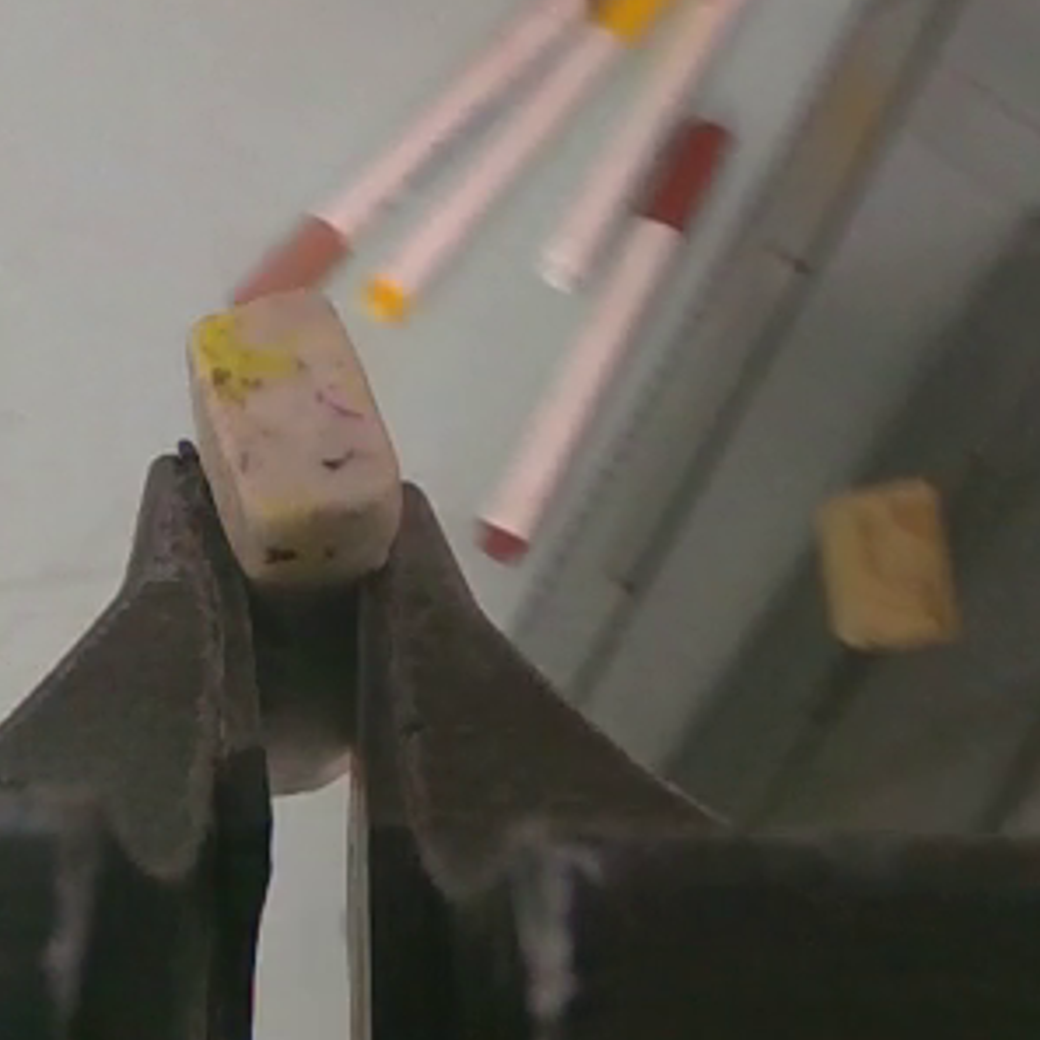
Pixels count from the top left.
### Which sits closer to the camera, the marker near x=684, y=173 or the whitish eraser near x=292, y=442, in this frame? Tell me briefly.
Closer: the whitish eraser

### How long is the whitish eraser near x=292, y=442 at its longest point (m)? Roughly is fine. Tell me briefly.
close to 0.02 m

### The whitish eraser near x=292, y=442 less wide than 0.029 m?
Yep

